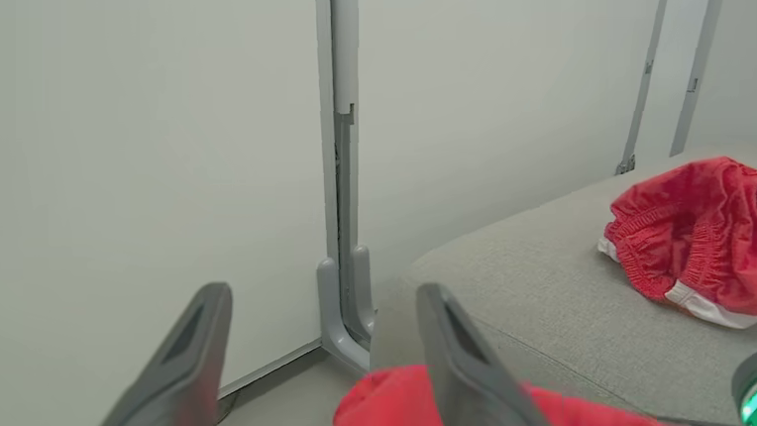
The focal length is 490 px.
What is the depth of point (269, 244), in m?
0.767
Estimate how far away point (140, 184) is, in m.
0.609
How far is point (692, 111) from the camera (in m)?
1.261
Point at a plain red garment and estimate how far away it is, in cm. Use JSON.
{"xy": [702, 237], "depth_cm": 44.9}
